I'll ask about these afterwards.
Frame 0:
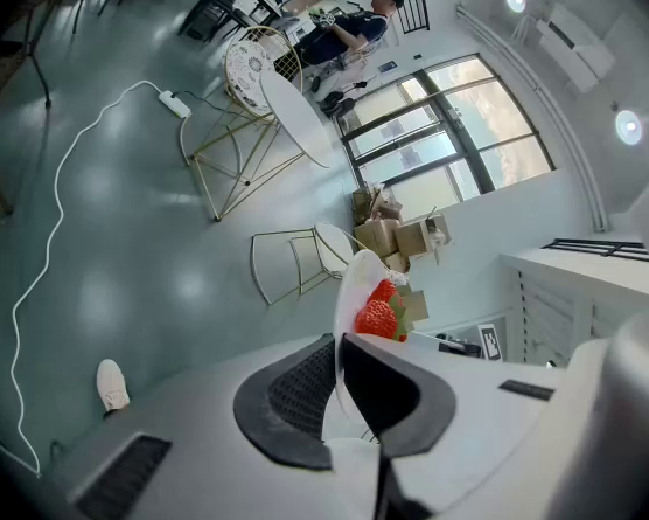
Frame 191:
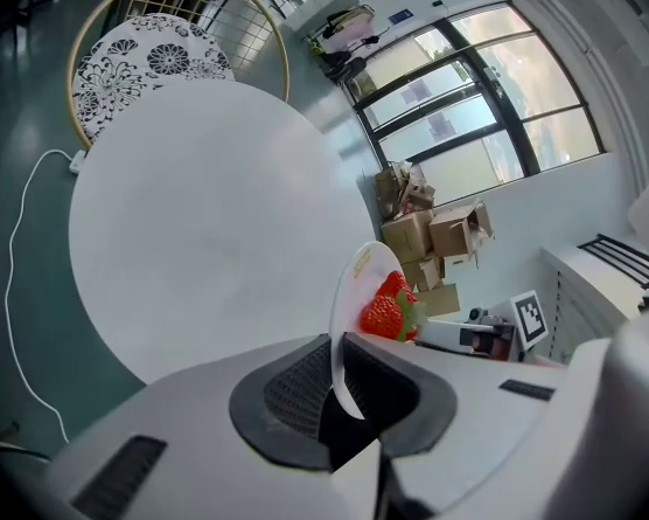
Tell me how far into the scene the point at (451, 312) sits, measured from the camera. approx. 2.99 m
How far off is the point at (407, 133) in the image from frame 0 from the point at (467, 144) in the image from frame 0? approx. 1.35 m
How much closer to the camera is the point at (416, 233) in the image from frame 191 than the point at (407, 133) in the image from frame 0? 1.12 m
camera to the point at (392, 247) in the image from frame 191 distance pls approx. 2.32 m
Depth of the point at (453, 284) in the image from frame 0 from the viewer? approx. 2.99 m
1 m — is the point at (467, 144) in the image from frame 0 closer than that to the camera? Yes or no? no
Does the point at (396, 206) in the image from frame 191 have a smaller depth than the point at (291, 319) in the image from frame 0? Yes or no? no
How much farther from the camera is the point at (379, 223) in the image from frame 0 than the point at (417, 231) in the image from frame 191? 0.52 m
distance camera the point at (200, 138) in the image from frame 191 approx. 0.15 m
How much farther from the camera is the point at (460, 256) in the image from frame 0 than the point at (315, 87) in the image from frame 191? 0.77 m
